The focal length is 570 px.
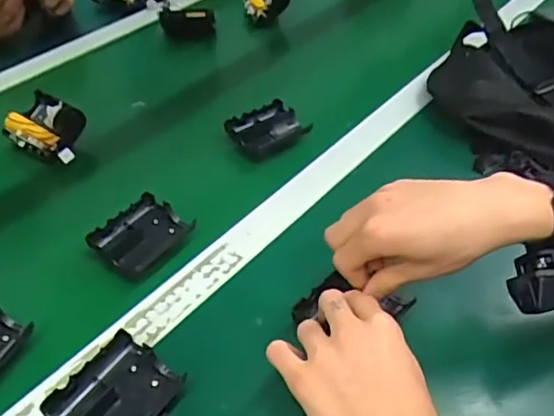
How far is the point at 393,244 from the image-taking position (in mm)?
405

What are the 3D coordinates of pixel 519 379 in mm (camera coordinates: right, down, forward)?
(184, 130, 437)

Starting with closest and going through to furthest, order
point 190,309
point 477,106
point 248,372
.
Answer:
point 248,372
point 190,309
point 477,106

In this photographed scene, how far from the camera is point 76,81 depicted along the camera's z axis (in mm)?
779

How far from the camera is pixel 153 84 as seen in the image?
3.178ft

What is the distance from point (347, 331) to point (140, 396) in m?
0.160

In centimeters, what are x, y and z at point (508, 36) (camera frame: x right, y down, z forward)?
(30.9, -23.0, 77.1)

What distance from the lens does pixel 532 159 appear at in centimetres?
60.0

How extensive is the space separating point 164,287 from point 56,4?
22.02 inches

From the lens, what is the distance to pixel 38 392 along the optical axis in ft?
1.375

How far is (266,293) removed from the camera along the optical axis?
1.596 feet

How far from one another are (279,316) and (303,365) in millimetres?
104

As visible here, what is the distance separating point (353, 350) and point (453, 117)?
1.355 feet

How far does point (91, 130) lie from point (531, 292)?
649 millimetres

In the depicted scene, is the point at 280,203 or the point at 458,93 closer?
the point at 280,203

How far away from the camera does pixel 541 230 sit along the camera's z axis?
0.397 metres

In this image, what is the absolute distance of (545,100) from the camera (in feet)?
2.359

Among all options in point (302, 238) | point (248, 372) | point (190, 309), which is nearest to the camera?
point (248, 372)

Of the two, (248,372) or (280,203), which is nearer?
(248,372)

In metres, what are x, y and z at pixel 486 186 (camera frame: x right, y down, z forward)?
(0.152, -0.016, 0.417)

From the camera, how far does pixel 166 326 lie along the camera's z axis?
1.526ft

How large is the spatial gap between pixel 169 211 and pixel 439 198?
0.836ft

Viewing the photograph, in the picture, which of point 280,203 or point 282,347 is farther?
point 280,203
